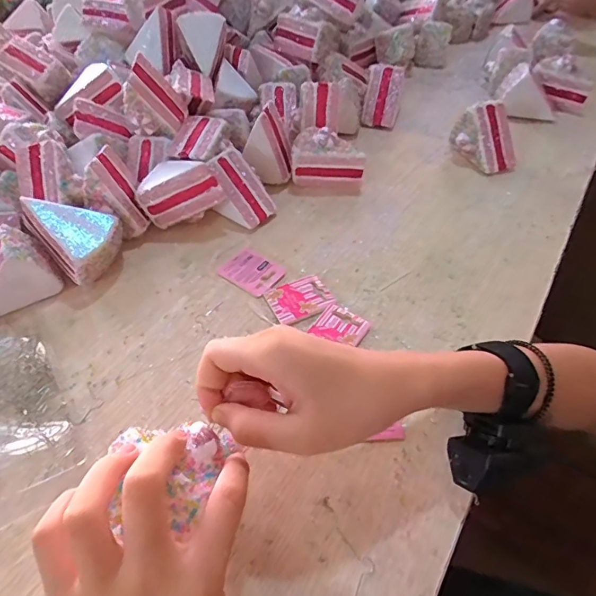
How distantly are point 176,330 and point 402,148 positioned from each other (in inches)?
16.28

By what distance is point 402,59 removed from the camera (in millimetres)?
738

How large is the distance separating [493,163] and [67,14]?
666 millimetres

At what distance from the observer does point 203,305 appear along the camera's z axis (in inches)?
16.35

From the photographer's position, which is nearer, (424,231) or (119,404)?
(119,404)

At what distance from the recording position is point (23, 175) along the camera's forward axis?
450 millimetres

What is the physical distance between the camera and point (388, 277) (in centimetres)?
43.7

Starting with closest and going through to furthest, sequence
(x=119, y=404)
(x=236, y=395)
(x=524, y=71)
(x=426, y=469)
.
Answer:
1. (x=236, y=395)
2. (x=426, y=469)
3. (x=119, y=404)
4. (x=524, y=71)

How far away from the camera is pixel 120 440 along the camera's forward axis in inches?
9.13

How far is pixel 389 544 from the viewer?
279 mm

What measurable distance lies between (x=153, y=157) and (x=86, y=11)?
1.036ft

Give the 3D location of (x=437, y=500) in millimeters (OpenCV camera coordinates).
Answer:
(97, 141, 295)

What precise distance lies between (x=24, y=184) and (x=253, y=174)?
9.51 inches

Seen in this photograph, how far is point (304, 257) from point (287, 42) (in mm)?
386

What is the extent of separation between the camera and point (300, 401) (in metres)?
0.229

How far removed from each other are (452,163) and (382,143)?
0.327 feet

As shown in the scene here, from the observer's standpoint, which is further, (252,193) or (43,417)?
(252,193)

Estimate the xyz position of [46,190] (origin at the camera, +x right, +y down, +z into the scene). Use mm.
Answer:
(-259, -111, 437)

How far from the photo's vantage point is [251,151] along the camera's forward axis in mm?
512

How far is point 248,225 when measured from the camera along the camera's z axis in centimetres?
48.2

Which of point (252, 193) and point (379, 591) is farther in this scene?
point (252, 193)

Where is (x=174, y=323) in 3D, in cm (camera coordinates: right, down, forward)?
(-11.6, 2.4, 40.0)

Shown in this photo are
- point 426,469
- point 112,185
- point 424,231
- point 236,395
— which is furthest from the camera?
point 424,231
